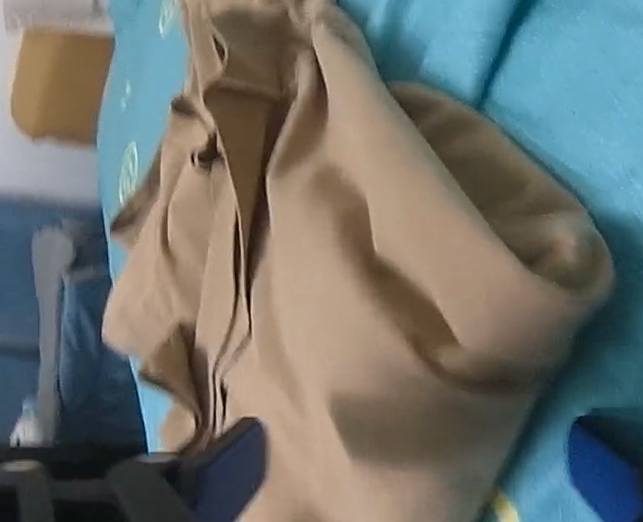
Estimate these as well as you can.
* **farther item, the spot at pixel (1, 67) vs the spot at pixel (75, 202):** the spot at pixel (75, 202)
* **estimated 3D distance, the spot at pixel (75, 202) to the spot at pixel (132, 424):** 51cm
* **the spot at pixel (10, 38) observed depth:** 106cm
* **far object the spot at pixel (132, 424) vs the spot at pixel (104, 495):** the spot at pixel (132, 424)
* **the spot at pixel (65, 216) distance to camera:** 132cm
* **distance between the spot at pixel (10, 38) and the spot at pixel (65, 216):** 42cm
* **the spot at pixel (86, 418) to the spot at pixel (1, 67) straight line:** 70cm
